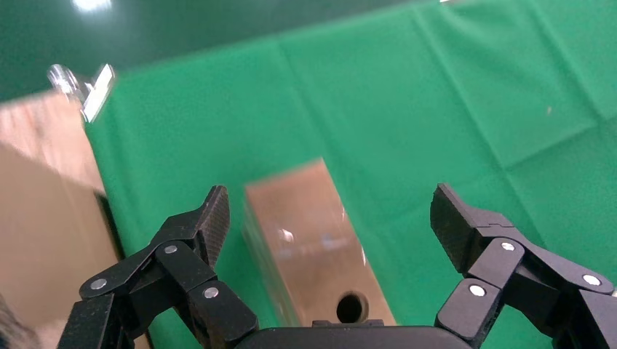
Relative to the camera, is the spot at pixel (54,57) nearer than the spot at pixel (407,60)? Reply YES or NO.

YES.

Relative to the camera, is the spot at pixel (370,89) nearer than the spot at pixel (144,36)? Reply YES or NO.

NO.

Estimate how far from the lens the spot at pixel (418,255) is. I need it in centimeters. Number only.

45.2

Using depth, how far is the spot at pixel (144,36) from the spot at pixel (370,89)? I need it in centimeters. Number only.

32.0

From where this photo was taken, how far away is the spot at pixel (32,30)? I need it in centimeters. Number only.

38.0

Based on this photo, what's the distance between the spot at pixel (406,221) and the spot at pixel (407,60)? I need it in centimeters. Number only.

25.5

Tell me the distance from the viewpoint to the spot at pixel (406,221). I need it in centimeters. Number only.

45.6

